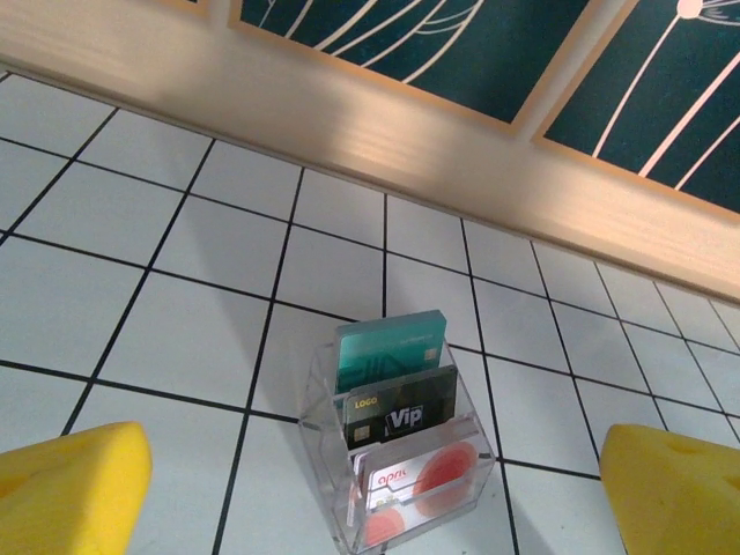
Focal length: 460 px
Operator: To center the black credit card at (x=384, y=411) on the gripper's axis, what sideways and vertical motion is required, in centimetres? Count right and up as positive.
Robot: 0.8, -13.1
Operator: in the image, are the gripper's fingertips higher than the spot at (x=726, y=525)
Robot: Yes.
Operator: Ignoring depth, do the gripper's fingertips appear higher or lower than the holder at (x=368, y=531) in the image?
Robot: Higher.
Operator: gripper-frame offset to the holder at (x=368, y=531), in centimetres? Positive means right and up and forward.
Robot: -0.2, -17.8, 10.4
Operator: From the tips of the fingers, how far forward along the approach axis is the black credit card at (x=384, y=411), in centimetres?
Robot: 15.4
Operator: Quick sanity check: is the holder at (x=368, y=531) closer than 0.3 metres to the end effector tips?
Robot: Yes.
